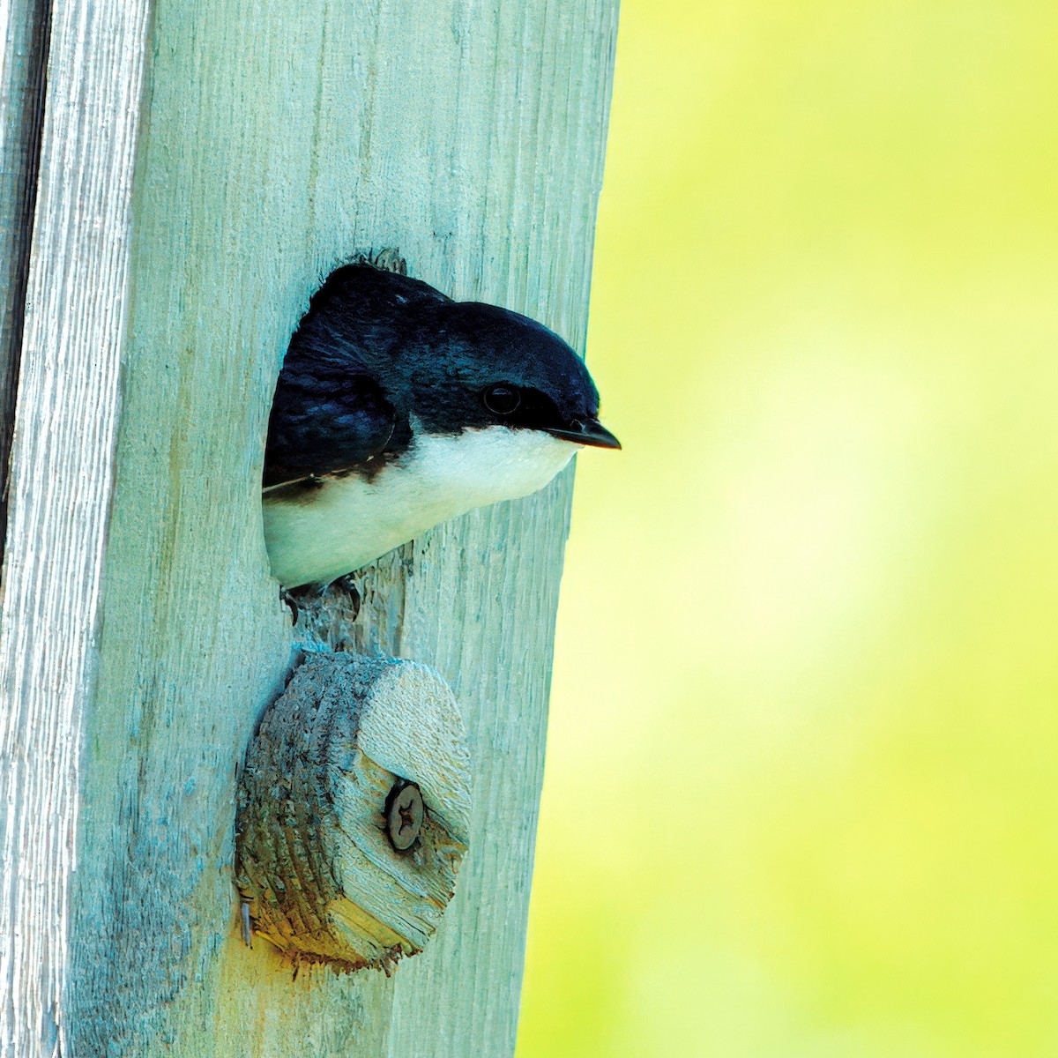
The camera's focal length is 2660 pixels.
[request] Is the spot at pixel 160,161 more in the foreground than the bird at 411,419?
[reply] Yes.
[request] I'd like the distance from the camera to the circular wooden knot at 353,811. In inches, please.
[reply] I'd estimate 11.9 in.
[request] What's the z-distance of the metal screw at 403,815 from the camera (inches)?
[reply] It's about 12.1 in away.
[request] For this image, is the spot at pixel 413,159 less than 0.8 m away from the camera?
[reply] Yes.
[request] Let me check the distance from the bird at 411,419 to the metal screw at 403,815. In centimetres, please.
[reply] Somewhere around 5.7 cm.
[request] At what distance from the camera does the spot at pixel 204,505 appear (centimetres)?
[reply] Roughly 29.8 cm from the viewpoint.
